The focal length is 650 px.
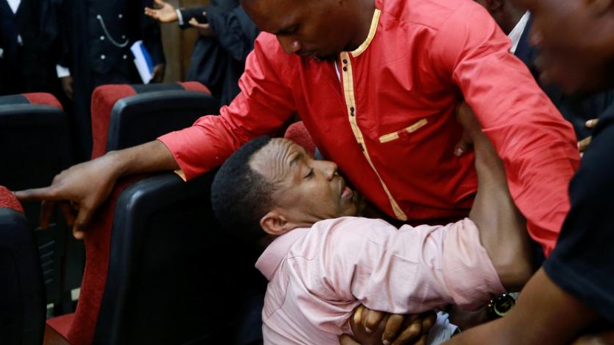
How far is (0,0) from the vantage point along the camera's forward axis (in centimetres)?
477

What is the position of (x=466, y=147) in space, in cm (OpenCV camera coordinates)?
(33, -5, 131)

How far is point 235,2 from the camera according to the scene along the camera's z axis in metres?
3.75

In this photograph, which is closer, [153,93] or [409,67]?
[409,67]

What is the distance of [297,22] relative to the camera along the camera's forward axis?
1.25m

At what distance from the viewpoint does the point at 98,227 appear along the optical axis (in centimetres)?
149

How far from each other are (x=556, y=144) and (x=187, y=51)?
425 centimetres

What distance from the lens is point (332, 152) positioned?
1462 mm

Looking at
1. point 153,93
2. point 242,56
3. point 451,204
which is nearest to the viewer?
point 451,204

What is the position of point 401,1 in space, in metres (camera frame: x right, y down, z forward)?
(0.20, -0.35, 1.31)

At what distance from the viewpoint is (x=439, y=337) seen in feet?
3.95

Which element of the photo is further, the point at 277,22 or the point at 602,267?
the point at 277,22

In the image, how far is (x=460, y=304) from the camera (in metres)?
1.07

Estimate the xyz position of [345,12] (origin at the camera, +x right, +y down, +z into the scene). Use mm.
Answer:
(76, -316, 1266)

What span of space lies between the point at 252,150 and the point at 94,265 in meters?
0.44

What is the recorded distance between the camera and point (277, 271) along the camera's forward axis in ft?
4.19

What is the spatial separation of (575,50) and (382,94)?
1.98ft

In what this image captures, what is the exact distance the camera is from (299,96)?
4.82 ft

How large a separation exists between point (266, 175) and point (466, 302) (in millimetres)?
515

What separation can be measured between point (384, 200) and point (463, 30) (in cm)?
44

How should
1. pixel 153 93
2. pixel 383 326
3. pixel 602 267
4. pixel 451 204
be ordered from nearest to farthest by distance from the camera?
1. pixel 602 267
2. pixel 383 326
3. pixel 451 204
4. pixel 153 93

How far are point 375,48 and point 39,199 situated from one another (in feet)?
2.65

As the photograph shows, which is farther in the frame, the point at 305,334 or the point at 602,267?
the point at 305,334
